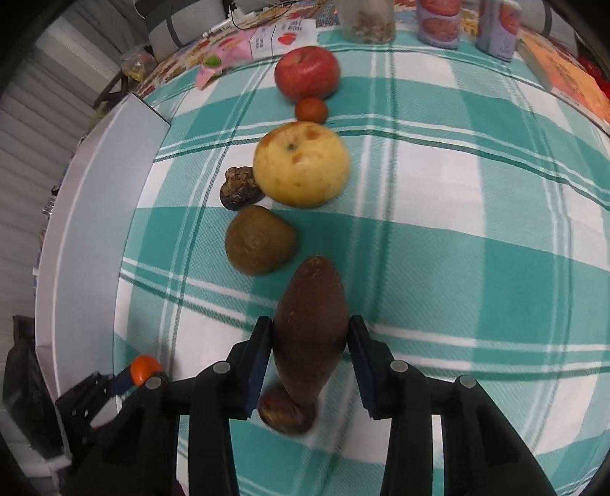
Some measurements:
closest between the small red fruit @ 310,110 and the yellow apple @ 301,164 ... yellow apple
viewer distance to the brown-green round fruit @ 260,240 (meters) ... 0.14
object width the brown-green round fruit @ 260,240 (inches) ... 2
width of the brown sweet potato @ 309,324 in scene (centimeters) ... 4
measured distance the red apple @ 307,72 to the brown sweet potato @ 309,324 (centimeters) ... 21
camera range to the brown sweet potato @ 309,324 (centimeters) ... 10
